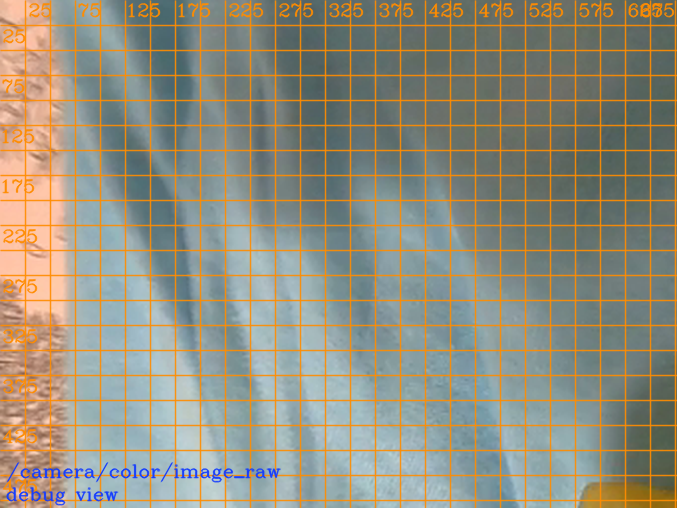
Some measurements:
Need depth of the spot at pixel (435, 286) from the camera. The spot at pixel (435, 286) is at a depth of 0.121 metres.
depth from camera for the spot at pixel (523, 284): The depth at the spot at pixel (523, 284) is 0.109 metres.
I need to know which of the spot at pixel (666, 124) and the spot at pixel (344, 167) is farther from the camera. Comparing how far the spot at pixel (666, 124) and the spot at pixel (344, 167) are from the camera, the farther is the spot at pixel (344, 167).
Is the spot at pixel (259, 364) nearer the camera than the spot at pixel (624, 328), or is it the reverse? The nearer to the camera, of the spot at pixel (259, 364) and the spot at pixel (624, 328), is the spot at pixel (624, 328).
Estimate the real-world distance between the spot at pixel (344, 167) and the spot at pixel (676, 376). Taking depth into account, the spot at pixel (344, 167) and the spot at pixel (676, 376) are 0.056 metres apart.
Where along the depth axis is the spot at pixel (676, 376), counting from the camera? The depth at the spot at pixel (676, 376) is 0.102 metres.
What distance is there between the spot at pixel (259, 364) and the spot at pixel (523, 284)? A string stretched from the spot at pixel (259, 364) to the spot at pixel (523, 284) would measure 0.050 metres.
